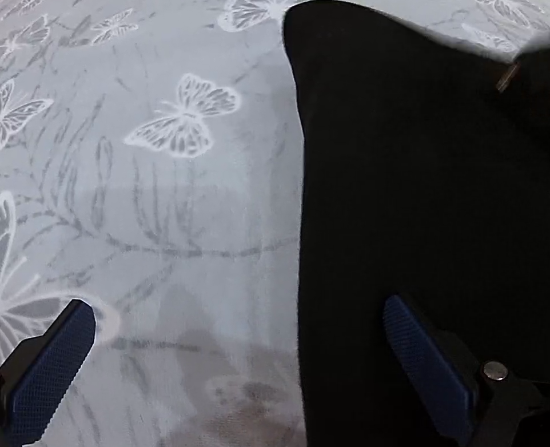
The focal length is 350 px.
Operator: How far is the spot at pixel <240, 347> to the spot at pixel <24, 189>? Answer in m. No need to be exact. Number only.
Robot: 0.18
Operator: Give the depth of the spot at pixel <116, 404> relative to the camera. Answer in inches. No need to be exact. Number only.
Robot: 5
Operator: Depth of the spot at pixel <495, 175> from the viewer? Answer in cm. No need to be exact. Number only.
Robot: 15
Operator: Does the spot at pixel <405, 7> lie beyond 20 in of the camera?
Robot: No.
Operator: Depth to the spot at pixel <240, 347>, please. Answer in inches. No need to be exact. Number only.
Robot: 6
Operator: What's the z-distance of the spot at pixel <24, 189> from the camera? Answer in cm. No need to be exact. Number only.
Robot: 19
